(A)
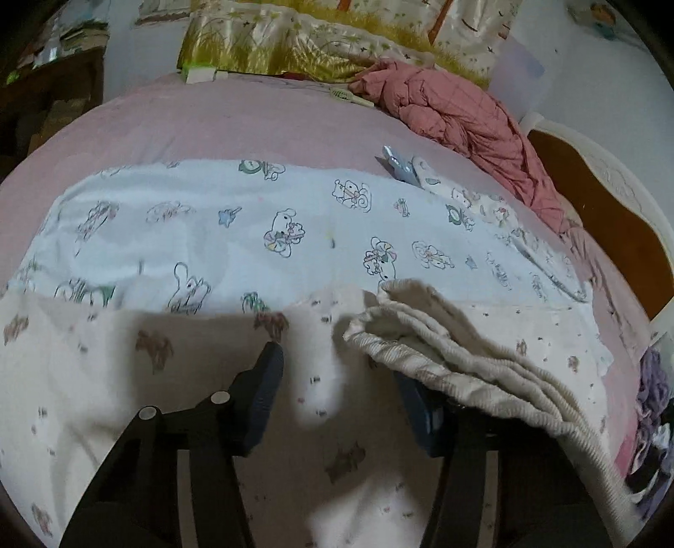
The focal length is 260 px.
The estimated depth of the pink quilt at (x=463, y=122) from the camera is 76 cm.
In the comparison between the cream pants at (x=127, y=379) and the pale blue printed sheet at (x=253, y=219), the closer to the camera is the cream pants.
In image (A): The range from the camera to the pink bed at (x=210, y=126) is 33 cm.
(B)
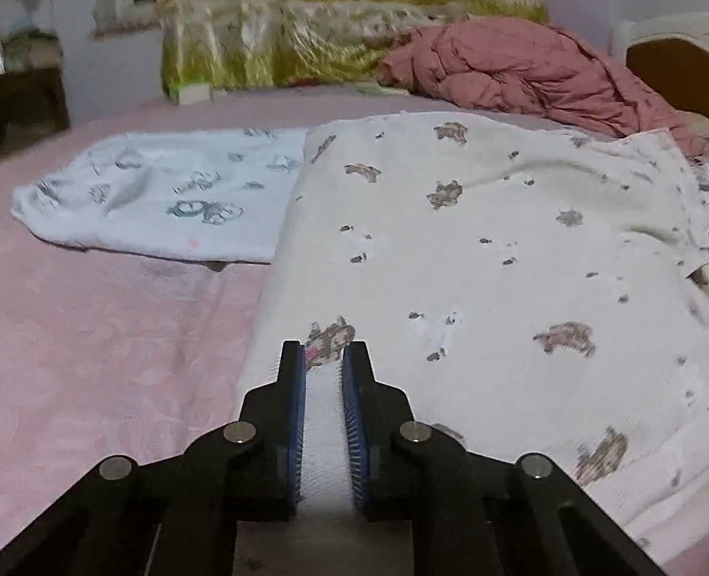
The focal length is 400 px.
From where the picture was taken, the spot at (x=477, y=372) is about 11 cm away.
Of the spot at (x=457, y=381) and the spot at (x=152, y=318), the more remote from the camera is the spot at (x=152, y=318).
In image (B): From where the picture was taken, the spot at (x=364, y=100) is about 94 cm away.
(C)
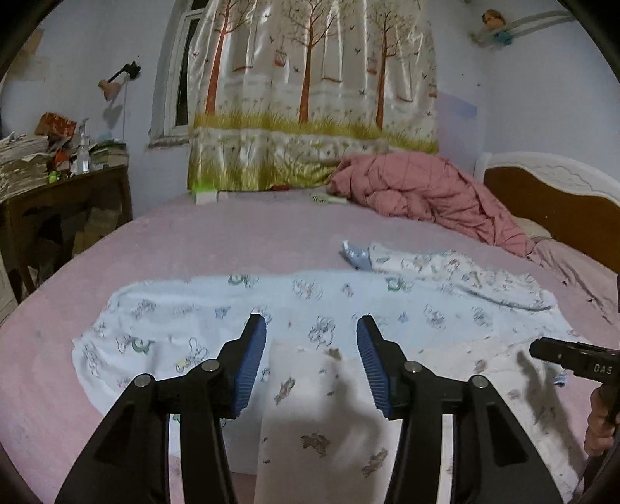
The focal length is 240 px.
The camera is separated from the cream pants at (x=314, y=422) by 15 cm.
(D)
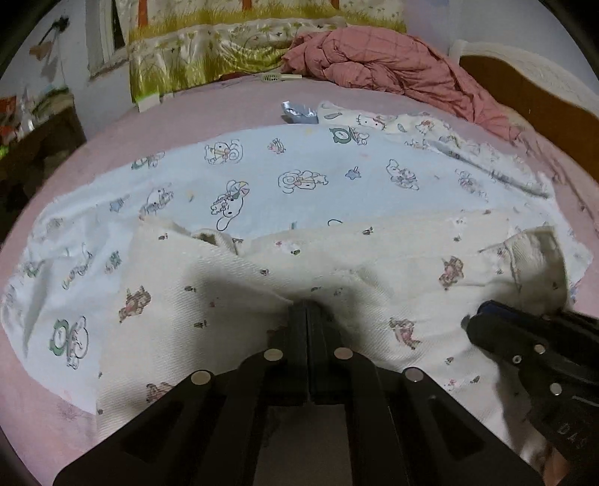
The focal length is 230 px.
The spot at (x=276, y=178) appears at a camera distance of 22 cm.
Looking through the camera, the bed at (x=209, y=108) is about 46 cm away.
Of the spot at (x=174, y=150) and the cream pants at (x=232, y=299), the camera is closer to the cream pants at (x=232, y=299).
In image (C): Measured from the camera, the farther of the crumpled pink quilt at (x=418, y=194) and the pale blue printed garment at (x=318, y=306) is the crumpled pink quilt.
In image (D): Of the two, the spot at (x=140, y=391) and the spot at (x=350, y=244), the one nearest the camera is the spot at (x=140, y=391).
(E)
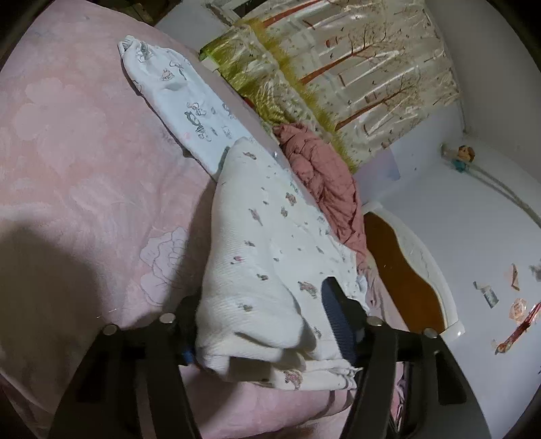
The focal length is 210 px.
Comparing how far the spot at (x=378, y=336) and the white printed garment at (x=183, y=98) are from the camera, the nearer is the spot at (x=378, y=336).
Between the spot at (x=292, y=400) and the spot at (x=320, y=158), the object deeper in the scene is the spot at (x=320, y=158).
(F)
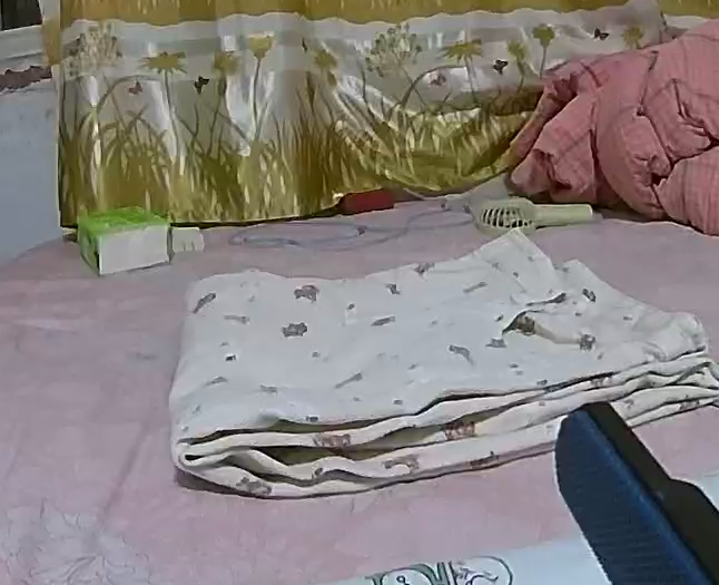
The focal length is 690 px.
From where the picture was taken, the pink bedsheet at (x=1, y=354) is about 52 cm away.
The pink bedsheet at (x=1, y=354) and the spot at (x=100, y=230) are 34 cm apart.
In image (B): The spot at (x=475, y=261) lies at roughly 15 cm from the camera.
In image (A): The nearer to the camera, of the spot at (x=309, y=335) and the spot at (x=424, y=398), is the spot at (x=424, y=398).
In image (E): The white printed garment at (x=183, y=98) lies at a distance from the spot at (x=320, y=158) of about 106 cm.
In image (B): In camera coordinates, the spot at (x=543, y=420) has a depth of 10 cm.
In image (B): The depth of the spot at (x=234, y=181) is 31 cm.
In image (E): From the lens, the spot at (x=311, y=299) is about 18 cm away.
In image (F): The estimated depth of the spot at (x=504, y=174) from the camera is 115 cm.
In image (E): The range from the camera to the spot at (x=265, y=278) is 11 cm.
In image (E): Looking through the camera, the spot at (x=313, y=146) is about 114 cm away.
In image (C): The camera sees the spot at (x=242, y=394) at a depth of 7 cm.
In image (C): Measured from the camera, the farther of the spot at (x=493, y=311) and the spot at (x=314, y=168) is the spot at (x=314, y=168).
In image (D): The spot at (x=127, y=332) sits 8 cm from the camera.
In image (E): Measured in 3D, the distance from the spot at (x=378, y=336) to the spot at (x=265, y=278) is 7 cm.
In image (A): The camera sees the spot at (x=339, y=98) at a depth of 76 cm.
